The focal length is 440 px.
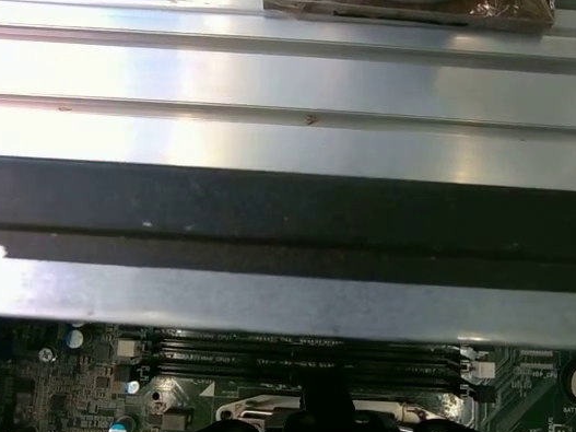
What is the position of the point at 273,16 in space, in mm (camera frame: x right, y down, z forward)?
(-8, -111, 242)

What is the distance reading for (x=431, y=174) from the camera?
0.231 metres

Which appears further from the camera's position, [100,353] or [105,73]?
[105,73]

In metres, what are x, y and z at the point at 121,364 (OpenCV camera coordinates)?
(-0.068, 0.061, 0.177)

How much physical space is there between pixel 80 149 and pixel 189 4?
0.329ft

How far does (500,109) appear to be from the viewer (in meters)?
0.236

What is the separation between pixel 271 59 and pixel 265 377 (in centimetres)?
16.5

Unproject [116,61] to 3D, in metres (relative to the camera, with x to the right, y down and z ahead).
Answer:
(-0.094, -0.085, 0.240)

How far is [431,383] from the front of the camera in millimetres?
188

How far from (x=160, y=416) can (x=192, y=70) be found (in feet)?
0.574

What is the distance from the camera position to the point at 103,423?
189 millimetres

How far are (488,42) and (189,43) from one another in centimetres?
16.6

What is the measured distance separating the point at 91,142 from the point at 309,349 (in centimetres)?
15.7

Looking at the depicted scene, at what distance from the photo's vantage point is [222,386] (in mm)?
190

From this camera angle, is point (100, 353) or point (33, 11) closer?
point (100, 353)

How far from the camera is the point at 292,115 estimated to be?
0.240 meters

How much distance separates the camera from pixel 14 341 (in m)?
0.194

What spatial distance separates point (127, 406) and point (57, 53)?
0.189 meters

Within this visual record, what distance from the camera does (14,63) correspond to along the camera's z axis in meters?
0.239

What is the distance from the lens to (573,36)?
0.240m
